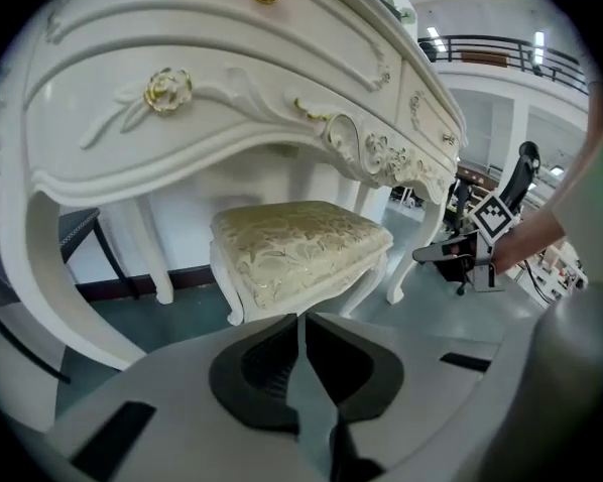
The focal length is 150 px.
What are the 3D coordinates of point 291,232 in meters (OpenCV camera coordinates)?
(-0.015, -0.013, 0.232)

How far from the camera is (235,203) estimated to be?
1.650 ft

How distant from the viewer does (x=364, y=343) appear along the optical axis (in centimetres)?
6.6

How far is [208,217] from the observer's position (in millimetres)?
477

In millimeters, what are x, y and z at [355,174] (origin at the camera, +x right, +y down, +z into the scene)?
(68, -84, 179)

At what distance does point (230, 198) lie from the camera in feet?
1.585

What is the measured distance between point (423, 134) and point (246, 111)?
11.79 inches

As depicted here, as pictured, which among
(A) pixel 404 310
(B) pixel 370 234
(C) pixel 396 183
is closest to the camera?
(C) pixel 396 183

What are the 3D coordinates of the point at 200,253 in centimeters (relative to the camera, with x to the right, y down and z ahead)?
(-39.7, 4.9, 53.3)

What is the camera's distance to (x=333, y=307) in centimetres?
62.9

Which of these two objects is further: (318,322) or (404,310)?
(404,310)

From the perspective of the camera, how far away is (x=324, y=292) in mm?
223

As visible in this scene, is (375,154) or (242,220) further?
(242,220)

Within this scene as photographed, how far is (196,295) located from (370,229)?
690mm

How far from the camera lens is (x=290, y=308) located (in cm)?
17.9

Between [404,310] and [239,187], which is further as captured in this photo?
[404,310]

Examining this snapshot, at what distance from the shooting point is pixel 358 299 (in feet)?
1.481

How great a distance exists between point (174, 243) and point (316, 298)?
1.763 feet

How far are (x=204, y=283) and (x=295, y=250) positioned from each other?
61.2 cm

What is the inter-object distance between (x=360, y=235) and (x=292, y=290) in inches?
6.73

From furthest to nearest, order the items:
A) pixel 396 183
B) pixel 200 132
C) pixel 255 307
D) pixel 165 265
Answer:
pixel 165 265, pixel 396 183, pixel 255 307, pixel 200 132

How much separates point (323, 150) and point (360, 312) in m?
0.680

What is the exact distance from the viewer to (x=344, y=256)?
227 millimetres
